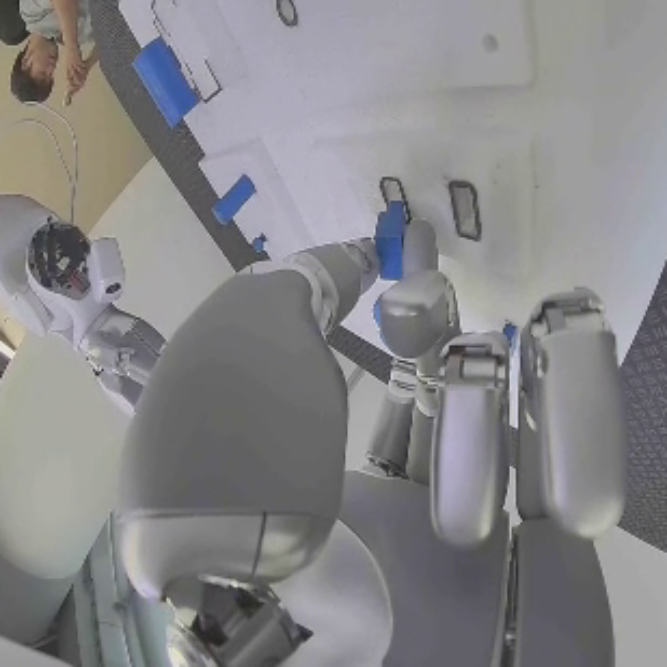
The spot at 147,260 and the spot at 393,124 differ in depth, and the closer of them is the spot at 393,124.
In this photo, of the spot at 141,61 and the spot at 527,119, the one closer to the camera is the spot at 527,119.
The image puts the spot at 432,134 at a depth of 93 mm.
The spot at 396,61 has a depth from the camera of 79 mm.
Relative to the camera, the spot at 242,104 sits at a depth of 172 mm.
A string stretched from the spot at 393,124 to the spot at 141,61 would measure 217 mm.
